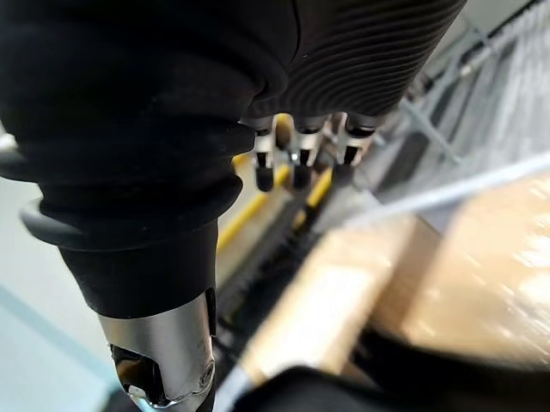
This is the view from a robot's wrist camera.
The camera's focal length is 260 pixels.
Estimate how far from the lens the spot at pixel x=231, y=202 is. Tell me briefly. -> 2.6 in from the camera.
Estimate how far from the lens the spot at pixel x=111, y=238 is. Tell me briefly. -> 1.9 in from the camera.
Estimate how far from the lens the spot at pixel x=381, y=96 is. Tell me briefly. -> 3.4 in from the camera.
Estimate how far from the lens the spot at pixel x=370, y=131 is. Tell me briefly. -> 5.2 in from the camera.
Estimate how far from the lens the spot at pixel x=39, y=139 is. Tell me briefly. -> 1.6 in from the camera.
